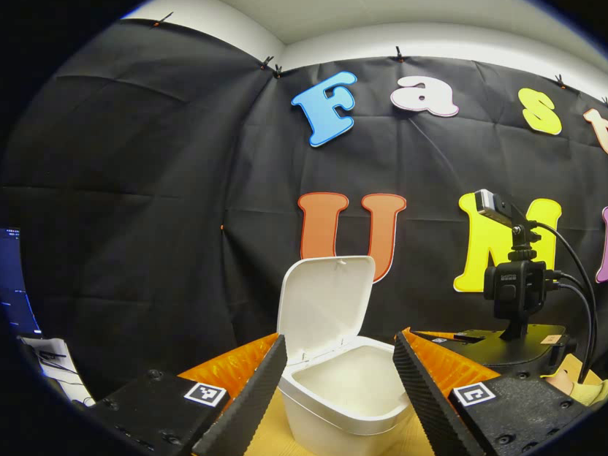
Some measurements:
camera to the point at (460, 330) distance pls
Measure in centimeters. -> 45.0
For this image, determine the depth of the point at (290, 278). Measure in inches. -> 9.6
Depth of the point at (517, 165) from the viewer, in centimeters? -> 42.3
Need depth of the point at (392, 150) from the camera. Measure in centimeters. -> 60.0
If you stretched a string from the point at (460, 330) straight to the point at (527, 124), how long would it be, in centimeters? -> 74.9
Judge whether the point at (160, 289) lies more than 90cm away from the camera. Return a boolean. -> False
